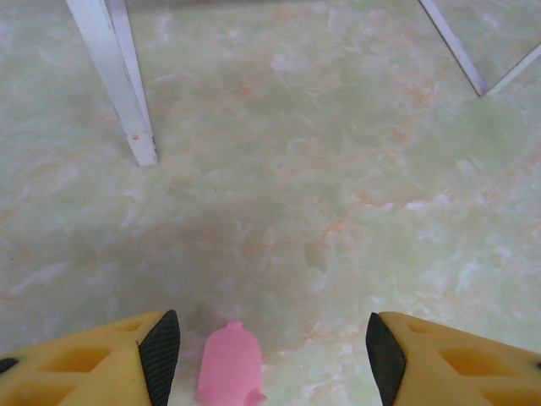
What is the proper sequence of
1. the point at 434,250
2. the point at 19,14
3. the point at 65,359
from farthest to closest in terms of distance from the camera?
the point at 19,14
the point at 434,250
the point at 65,359

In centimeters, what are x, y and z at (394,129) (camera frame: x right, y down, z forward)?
(9.6, -5.6, 25.6)

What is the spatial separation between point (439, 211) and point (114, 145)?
22.5 centimetres

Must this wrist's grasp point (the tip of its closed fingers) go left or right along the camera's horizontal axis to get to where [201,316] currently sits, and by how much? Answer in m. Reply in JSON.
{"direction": "left", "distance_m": 0.039}

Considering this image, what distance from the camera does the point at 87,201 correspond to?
0.198m

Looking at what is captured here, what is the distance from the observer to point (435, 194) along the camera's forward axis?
0.238m

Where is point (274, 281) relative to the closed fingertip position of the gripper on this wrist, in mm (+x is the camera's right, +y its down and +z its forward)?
(1, 17, 101)

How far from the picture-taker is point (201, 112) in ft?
0.772

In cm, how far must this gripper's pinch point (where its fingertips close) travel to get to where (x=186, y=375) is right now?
10.6

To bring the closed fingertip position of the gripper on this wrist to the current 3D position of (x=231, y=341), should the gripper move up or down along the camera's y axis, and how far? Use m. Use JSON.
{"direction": "down", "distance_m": 0.036}

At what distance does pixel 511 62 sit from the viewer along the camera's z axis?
30.9 cm

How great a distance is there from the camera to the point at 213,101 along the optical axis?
0.790 feet

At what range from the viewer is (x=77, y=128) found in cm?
21.6

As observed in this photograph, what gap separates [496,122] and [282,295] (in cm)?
23.4

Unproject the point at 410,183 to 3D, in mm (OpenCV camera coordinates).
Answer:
(101, -14, 239)

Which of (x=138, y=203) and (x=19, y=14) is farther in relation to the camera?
(x=19, y=14)

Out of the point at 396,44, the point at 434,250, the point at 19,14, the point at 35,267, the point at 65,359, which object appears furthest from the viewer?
the point at 396,44

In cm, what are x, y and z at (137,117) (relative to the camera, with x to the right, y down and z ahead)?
(-6.7, -4.3, 16.7)

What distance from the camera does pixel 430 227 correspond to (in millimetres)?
227

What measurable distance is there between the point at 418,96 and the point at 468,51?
8.9 centimetres

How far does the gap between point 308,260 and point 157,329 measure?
0.136 meters

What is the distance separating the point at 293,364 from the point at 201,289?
65 millimetres

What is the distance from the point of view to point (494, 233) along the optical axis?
0.232 metres

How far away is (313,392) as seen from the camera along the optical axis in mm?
176

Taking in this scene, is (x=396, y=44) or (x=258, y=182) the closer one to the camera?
(x=258, y=182)

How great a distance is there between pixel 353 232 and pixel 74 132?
0.633 feet

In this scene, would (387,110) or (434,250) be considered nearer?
(434,250)
